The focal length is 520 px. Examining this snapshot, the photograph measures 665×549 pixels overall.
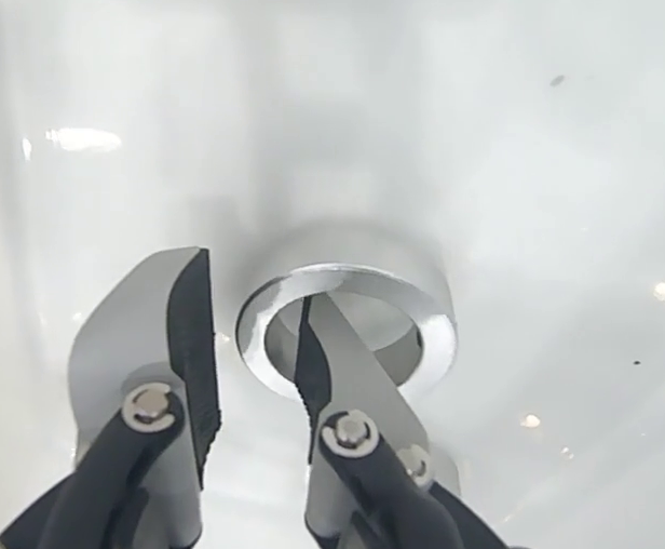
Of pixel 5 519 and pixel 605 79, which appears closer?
pixel 605 79

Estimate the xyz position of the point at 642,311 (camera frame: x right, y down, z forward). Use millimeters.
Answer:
(71, 9, 129)

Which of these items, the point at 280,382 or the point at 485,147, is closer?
the point at 485,147

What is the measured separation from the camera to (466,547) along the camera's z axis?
0.079 m

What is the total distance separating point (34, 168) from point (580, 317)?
0.134 meters

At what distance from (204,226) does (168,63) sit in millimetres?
37

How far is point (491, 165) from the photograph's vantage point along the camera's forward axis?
10.9cm

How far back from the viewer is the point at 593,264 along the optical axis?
12.2cm

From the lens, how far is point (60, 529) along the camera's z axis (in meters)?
0.063

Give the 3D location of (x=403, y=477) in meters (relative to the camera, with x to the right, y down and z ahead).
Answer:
(0.011, 0.032, 0.083)

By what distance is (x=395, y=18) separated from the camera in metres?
0.093

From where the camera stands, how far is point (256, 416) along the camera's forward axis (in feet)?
0.540

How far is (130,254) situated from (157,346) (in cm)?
4.4

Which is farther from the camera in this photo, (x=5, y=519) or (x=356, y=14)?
(x=5, y=519)

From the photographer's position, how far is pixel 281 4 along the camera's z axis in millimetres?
92

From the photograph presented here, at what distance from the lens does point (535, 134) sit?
0.343 feet

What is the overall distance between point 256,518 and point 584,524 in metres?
0.122
